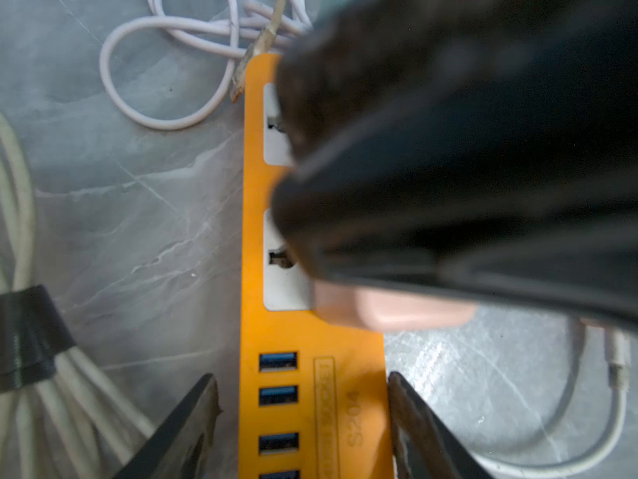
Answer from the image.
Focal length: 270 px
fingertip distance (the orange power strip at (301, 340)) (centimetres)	1.8
